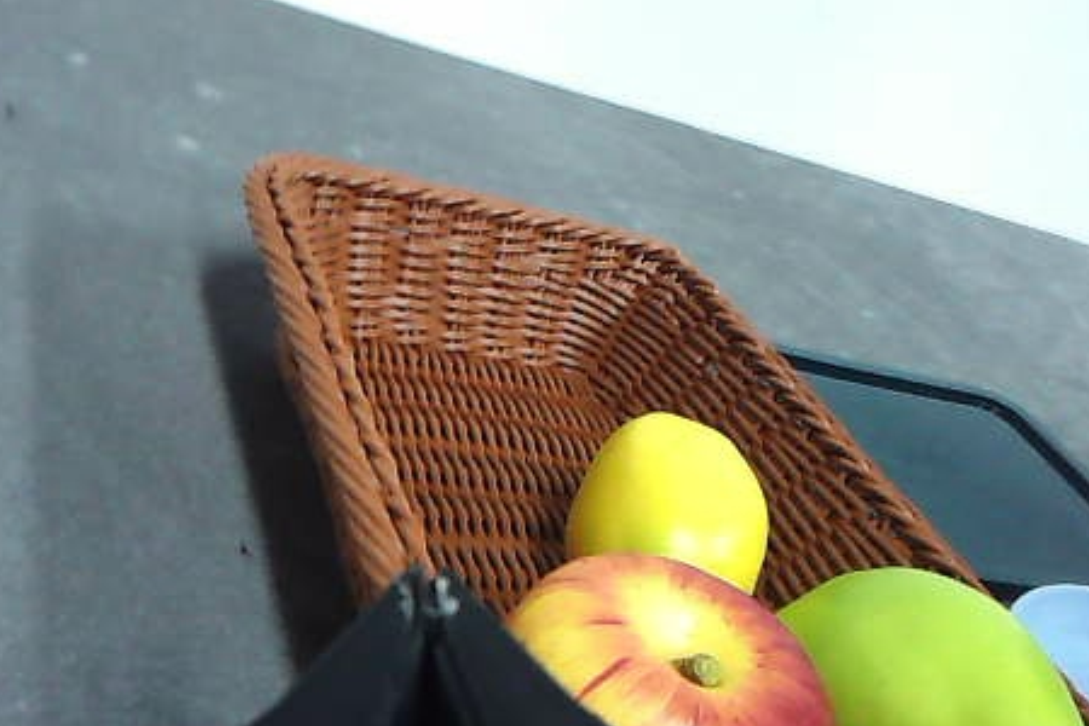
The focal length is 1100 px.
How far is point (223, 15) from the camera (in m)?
0.67
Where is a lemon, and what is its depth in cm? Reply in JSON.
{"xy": [669, 499], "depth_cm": 29.6}
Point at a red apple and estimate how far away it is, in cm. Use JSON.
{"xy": [681, 681], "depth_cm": 21.5}
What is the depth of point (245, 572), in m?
0.30
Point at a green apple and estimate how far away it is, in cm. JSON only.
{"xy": [942, 700], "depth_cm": 23.5}
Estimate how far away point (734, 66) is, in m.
0.86
